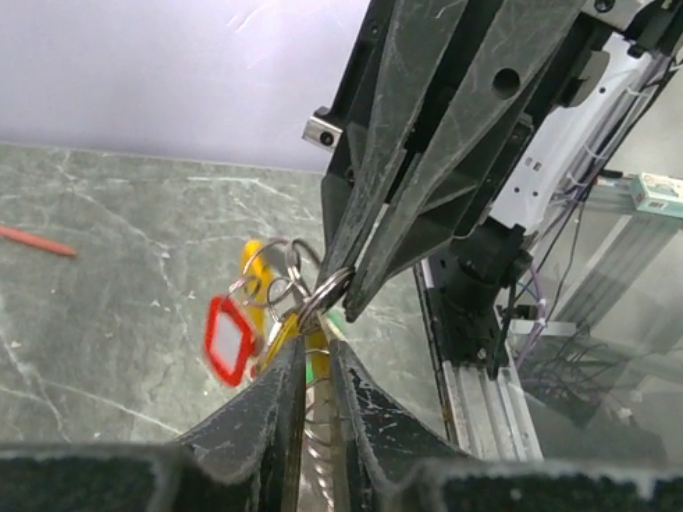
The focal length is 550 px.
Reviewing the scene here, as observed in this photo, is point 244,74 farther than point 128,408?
Yes

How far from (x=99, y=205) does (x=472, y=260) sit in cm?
48.1

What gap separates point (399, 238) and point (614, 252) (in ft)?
3.337

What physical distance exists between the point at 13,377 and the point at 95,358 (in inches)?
3.06

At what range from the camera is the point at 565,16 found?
15.6 centimetres

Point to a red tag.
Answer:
(226, 338)

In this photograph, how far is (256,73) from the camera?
77.4cm

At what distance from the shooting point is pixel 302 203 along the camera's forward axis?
78.6cm

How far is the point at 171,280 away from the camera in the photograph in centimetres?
64.3

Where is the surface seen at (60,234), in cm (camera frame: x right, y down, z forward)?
(-34.9, -2.7, 66.3)

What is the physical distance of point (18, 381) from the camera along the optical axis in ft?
1.700

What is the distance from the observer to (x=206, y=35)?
2.401ft

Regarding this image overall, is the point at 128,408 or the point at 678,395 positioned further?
the point at 678,395

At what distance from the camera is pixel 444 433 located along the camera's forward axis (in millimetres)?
565

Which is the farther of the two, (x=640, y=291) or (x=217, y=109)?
(x=640, y=291)

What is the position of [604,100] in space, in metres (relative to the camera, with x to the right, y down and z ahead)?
(0.238, -0.140, 0.508)

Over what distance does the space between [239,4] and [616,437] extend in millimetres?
916

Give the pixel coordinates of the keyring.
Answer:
(320,294)

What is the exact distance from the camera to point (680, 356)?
0.952 m
